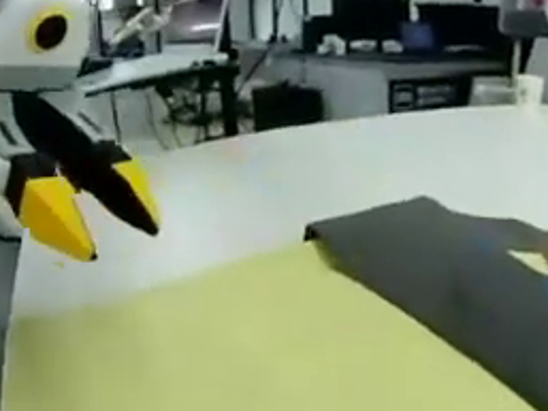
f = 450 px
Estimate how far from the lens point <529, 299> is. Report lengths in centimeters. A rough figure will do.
about 26 cm

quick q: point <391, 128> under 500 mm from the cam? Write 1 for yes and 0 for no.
0

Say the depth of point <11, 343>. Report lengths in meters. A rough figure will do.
about 0.27 m

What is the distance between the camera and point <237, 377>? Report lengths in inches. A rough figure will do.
about 9 in

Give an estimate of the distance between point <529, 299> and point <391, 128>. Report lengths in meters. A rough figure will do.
about 0.52 m

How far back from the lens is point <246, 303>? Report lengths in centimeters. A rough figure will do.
about 30 cm

